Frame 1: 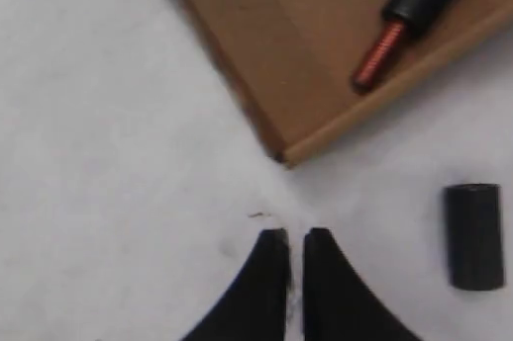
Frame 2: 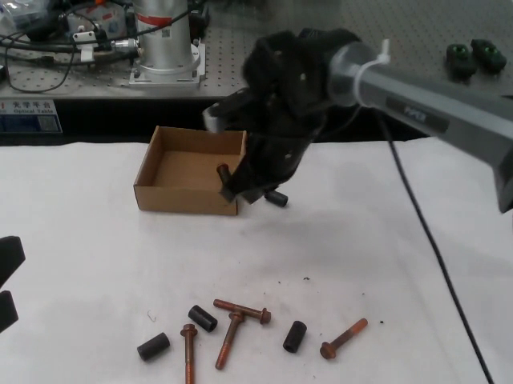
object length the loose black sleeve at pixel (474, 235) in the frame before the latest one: 0.036 meters
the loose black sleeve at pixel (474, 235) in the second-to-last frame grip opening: 0.020 meters
